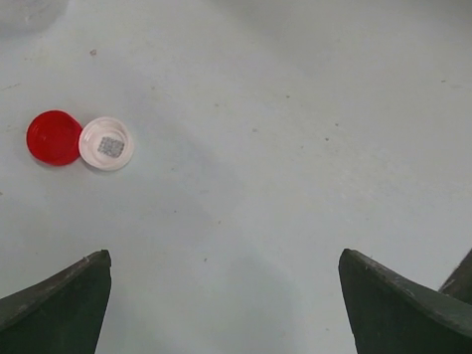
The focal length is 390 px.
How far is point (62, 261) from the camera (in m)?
0.23
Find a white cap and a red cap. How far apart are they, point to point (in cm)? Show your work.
White cap: pixel (105, 143), depth ≈ 23.4 cm
Red cap: pixel (53, 132), depth ≈ 23.1 cm
Offset across the image ≈ 3.1 cm
Depth offset = 23.4 - 23.1 = 0.3 cm
Straight-line distance = sqrt(offset across the image^2 + depth offset^2) = sqrt(3.1^2 + 0.3^2) = 3.1 cm
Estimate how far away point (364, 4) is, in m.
0.23
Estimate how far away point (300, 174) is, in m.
0.22
